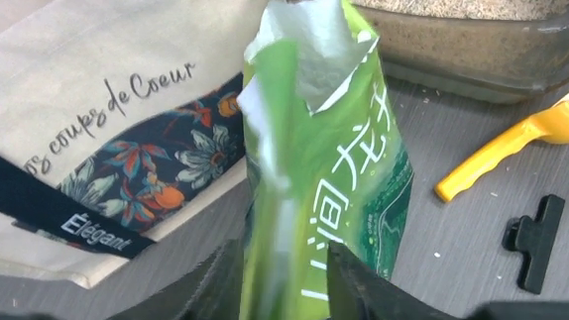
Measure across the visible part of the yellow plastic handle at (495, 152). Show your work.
Real span ≈ 11.4 cm
Edge pixels: (437, 193), (536, 125)
Apparent span = √((536 − 437)² + (193 − 125)²) = 120 px
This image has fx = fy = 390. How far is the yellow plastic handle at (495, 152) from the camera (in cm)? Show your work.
Distance from the camera = focal length × real span / apparent span = 390 × 11.4 / 120 = 37.0 cm
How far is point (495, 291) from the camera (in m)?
0.38
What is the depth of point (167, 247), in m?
0.46
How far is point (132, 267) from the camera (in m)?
0.46
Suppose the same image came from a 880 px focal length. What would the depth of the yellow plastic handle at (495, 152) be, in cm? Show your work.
Distance from the camera = focal length × real span / apparent span = 880 × 11.4 / 120 = 83.6 cm
